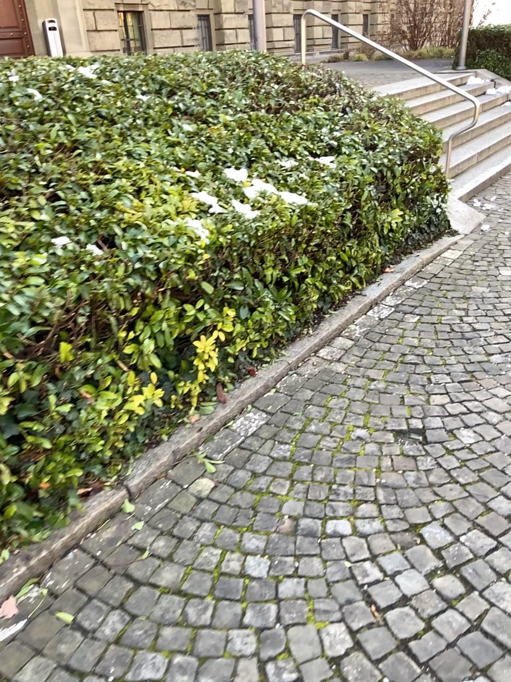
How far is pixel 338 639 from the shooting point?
1.63m

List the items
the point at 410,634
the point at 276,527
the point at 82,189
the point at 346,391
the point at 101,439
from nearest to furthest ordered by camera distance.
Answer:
the point at 410,634 < the point at 276,527 < the point at 101,439 < the point at 82,189 < the point at 346,391

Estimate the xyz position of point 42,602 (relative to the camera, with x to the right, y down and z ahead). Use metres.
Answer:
(-0.68, 0.87, 1.82)

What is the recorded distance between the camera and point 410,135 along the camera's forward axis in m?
4.47

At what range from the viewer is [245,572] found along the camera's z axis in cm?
186

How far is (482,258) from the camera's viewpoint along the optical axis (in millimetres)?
4312

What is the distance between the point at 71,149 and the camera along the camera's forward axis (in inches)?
103

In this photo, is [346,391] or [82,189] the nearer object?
[82,189]

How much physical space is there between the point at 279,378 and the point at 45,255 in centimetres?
136

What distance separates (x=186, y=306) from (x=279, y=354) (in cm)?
81

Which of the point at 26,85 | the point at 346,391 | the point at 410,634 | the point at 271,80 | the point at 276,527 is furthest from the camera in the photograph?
the point at 271,80

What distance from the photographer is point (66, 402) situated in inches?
80.4

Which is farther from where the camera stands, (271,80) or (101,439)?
(271,80)

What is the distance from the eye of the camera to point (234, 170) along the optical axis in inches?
123

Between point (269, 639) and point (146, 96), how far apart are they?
2.94 metres

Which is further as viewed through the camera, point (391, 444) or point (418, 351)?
point (418, 351)

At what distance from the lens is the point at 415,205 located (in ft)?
14.5

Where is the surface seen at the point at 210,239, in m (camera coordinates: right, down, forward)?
(-0.20, -0.43, 2.61)

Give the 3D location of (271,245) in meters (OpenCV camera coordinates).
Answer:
(0.09, -0.47, 3.00)

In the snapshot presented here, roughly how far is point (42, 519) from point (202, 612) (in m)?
0.70

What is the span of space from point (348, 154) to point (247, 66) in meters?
1.34

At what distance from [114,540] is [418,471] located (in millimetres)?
1200

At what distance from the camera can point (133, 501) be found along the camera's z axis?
218 centimetres
